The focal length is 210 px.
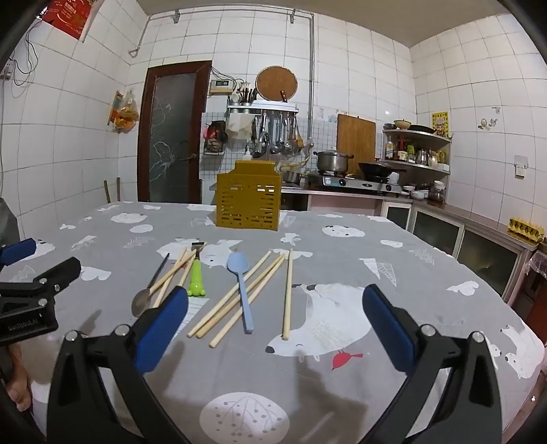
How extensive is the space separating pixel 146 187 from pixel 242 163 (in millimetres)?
1597

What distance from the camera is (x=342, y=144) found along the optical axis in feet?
5.82

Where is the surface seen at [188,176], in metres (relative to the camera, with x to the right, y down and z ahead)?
(-0.757, -0.423, 1.719)

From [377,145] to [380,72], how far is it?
0.89 metres

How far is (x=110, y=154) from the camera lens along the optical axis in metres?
1.41

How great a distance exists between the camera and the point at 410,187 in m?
1.81

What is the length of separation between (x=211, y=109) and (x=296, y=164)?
89.9 cm

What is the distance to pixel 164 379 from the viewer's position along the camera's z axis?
0.379 feet

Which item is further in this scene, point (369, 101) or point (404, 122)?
point (369, 101)

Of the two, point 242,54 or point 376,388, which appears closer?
point 376,388

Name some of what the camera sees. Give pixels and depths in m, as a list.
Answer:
- rack (248, 200): 0.484 m
- chopsticks (230, 305): 0.219 m

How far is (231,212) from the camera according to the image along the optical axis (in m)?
0.49

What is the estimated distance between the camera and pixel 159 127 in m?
1.55

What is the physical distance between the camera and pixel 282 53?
1482 mm

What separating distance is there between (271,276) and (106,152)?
1.93m

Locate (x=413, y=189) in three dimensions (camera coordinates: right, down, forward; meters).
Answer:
(1.430, -0.361, 1.794)

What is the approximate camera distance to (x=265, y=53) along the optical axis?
146.4cm

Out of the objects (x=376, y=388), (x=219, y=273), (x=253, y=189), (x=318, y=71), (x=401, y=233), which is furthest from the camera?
(x=318, y=71)
